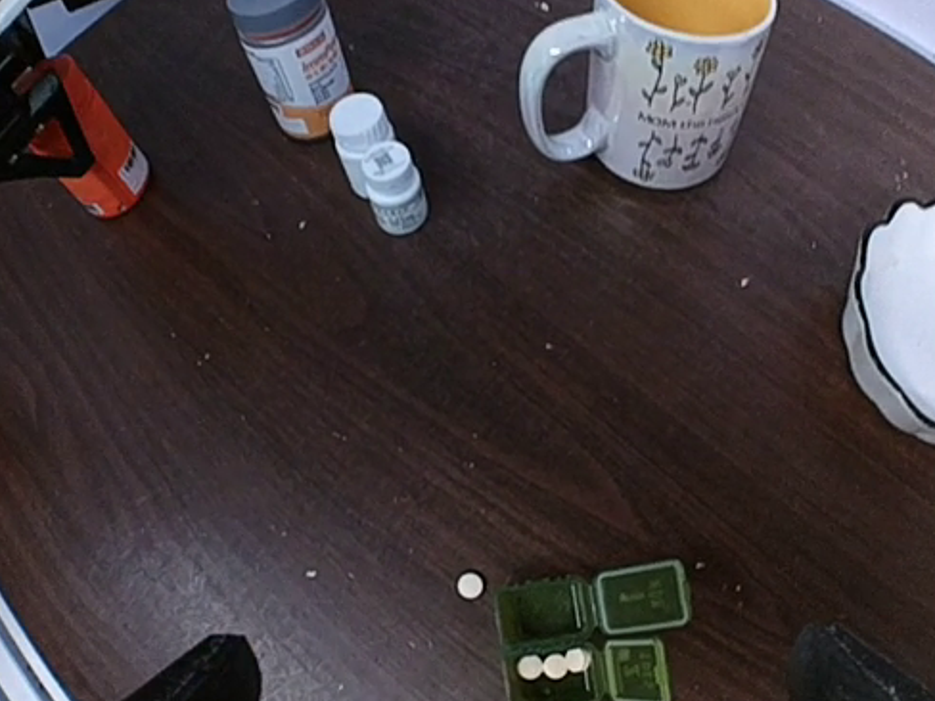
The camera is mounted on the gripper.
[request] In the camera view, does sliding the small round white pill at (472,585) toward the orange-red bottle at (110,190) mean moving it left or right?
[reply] Left.
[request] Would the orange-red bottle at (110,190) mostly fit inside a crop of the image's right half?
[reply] No.
